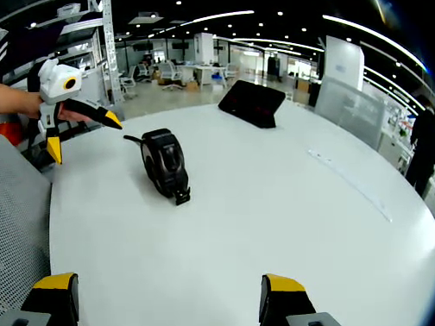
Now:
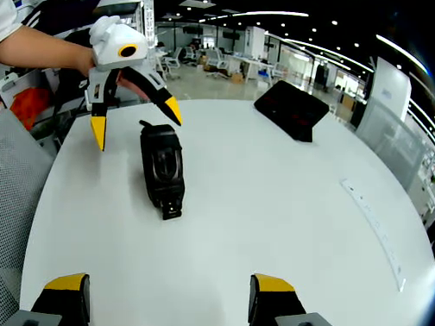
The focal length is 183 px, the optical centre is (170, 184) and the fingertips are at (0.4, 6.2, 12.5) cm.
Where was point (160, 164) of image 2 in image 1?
[169, 157]
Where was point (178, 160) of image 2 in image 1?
[180, 154]
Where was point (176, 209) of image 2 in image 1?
[185, 194]
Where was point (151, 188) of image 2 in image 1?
[161, 181]
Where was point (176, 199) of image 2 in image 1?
[182, 187]
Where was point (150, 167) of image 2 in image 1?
[159, 162]
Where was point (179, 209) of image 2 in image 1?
[187, 193]
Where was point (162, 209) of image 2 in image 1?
[174, 196]
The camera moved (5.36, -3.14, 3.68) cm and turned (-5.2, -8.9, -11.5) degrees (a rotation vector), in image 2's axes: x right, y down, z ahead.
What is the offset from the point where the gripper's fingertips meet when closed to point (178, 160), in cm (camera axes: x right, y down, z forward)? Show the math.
In image 1: (180, 154)
Lens distortion: small
With the camera's turn undone = (180, 154) rotated by (5.2, 8.9, 11.5) degrees = (217, 141)
Disparity in x = 217 − 178 = 39 px
Pixels from centre = 217 − 170 = 47 px
Depth = (focal length × move right − pixels from centre × move ahead) ÷ disparity = (183 × 5.36 − 47 × 3.68) ÷ 39 = (980.88 − 172.96) ÷ 39 = 807.92 ÷ 39 = 20.7 cm
Right of the camera = (x − centre x) × depth ÷ focal length = (178 − 170) × 20.7 ÷ 183 = 0.9 cm
Down from the camera = (y − centre y) × depth ÷ focal length = (160 − 184) × 20.7 ÷ 183 = -2.7 cm
From the fingertips = (right, down, depth) − fingertips = (0.9, -2.7, 20.7) − (0.4, 6.2, 12.5) = (0.5, -8.9, 8.2) cm
Would closing now pinch that exact spot? no
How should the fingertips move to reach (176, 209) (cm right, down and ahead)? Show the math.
In image 1: (185, 194)
Lens distortion: small
With the camera's turn undone = (185, 194) rotated by (5.2, 8.9, 11.5) degrees = (213, 183)
Disparity in x = 213 − 176 = 37 px
Pixels from centre = 213 − 170 = 43 px
Depth = (focal length × move right − pixels from centre × move ahead) ÷ disparity = (183 × 5.36 − 43 × 3.68) ÷ 37 = (980.88 − 158.24) ÷ 37 = 822.64 ÷ 37 = 22.2 cm
Right of the camera = (x − centre x) × depth ÷ focal length = (176 − 170) × 22.2 ÷ 183 = 0.7 cm
Down from the camera = (y − centre y) × depth ÷ focal length = (209 − 184) × 22.2 ÷ 183 = 3.0 cm
From the fingertips = (right, down, depth) − fingertips = (0.7, 3.0, 22.2) − (0.4, 6.2, 12.5) = (0.3, -3.2, 9.7) cm
Would closing now pinch that exact spot? no
